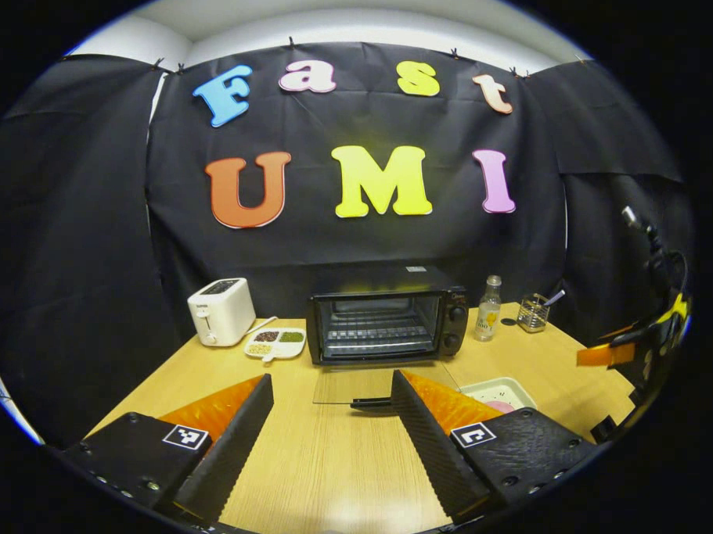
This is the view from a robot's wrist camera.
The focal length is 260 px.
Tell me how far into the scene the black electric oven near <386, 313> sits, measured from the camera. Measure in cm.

In camera coordinates, the black electric oven near <386, 313> has a depth of 67.6 cm.

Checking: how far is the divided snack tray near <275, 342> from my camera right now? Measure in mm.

Seen from the camera, the divided snack tray near <275, 342> lies at a depth of 604 mm.

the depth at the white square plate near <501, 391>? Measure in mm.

The camera is separated from the white square plate near <501, 391> by 378 mm.

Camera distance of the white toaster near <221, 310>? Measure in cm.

Along the camera's viewing axis, the white toaster near <221, 310> is 55.5 cm out.

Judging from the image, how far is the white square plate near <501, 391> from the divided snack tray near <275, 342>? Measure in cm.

The segment joining the white square plate near <501, 391> and the divided snack tray near <275, 342> has a length of 55.5 cm.

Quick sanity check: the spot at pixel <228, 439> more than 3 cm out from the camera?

yes

